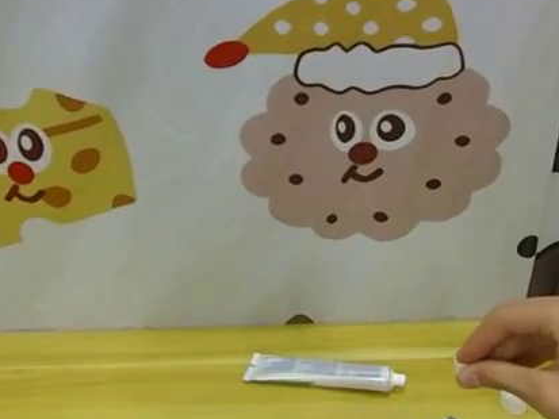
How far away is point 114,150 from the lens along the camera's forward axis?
63.3 cm

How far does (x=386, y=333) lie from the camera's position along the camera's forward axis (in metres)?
0.73

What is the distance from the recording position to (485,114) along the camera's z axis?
60.4 cm

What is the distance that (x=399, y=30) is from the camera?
21.81 inches

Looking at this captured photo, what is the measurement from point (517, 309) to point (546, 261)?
40.8 cm

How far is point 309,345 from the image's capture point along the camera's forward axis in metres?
0.72

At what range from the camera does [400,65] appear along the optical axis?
1.876 ft

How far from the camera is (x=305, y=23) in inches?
21.69

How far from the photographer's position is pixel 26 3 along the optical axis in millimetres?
558

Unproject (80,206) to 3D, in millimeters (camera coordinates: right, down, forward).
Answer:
(-205, -5, 673)

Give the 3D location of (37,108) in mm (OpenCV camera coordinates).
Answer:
(-230, -108, 612)

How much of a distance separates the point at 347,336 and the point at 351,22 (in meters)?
0.39

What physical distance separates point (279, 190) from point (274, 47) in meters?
0.16

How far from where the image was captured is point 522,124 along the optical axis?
615mm

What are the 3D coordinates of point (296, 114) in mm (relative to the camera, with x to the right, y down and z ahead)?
(16, -101, 598)
